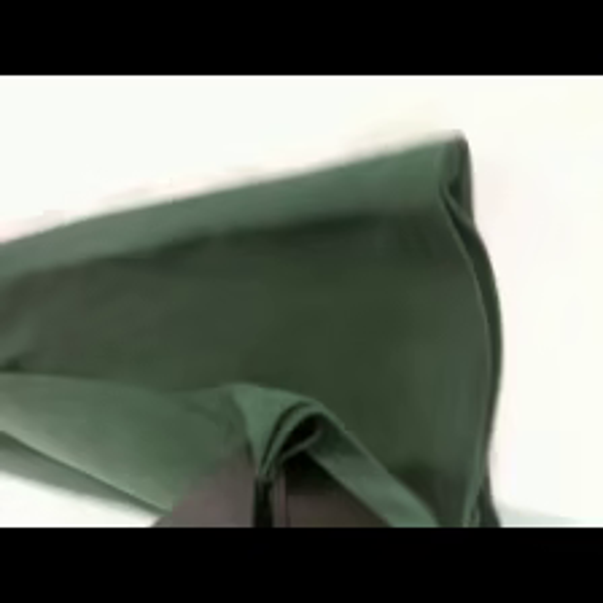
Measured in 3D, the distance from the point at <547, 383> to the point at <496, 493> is 5 cm.
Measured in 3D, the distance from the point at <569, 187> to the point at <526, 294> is 4 cm.
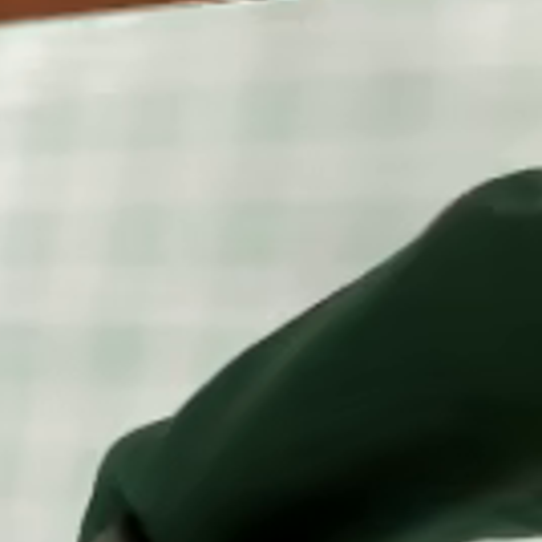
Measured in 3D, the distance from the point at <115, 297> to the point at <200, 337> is 7 cm.
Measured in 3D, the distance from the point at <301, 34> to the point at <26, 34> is 21 cm.
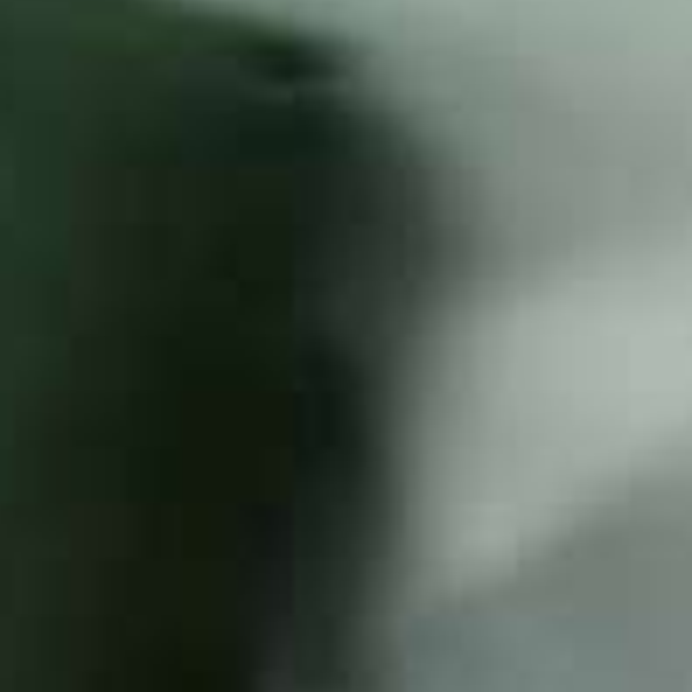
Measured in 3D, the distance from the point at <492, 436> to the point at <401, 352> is 1 cm.
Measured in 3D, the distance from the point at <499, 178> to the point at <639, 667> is 5 cm.
